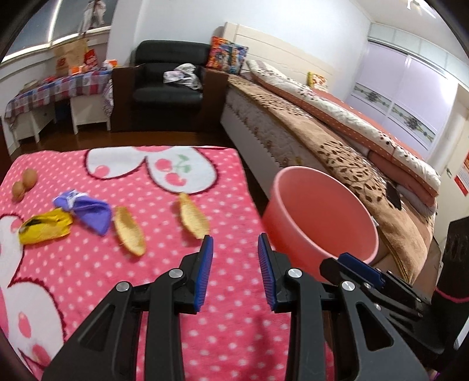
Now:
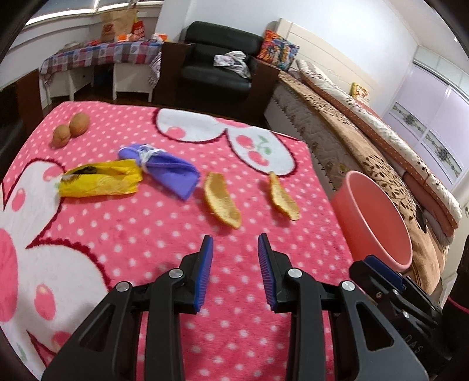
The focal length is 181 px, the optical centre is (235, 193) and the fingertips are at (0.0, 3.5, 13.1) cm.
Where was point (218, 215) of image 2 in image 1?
[126, 245]
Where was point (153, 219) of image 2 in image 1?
[82, 254]
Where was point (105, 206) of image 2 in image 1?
[50, 248]
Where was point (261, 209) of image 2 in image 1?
[171, 232]
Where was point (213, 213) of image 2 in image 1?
[122, 244]
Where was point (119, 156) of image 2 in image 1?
[55, 205]
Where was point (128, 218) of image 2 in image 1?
[66, 256]
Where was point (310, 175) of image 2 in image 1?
[233, 184]
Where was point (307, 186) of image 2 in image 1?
[228, 197]
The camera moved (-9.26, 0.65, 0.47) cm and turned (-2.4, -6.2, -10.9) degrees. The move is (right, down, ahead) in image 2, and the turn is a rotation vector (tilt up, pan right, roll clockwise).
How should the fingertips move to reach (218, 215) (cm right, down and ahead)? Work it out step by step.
In image 1: (126, 245)
Lens distortion: too large to triangulate
Estimated depth ≈ 17.6 cm
Right of the camera = (x − centre x) × depth ÷ focal length = (218 − 235) × 17.6 ÷ 181 = -1.7 cm
Down from the camera = (y − centre y) × depth ÷ focal length = (215 − 193) × 17.6 ÷ 181 = 2.1 cm
From the fingertips = (right, down, depth) − fingertips = (-1.7, 2.1, 17.6) − (0.0, 3.5, 13.1) = (-1.7, -1.4, 4.5) cm
Is that point where the fingertips would close? no
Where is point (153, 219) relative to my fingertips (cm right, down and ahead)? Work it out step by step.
In image 1: (82, 254)
Lens distortion: too large to triangulate
Estimated depth ≈ 15.9 cm
Right of the camera ≈ -7.8 cm
Down from the camera ≈ 2.5 cm
From the fingertips = (right, down, depth) − fingertips = (-7.8, 2.5, 15.9) − (0.0, 3.5, 13.1) = (-7.8, -1.0, 2.8) cm
Is that point where the fingertips would close? no
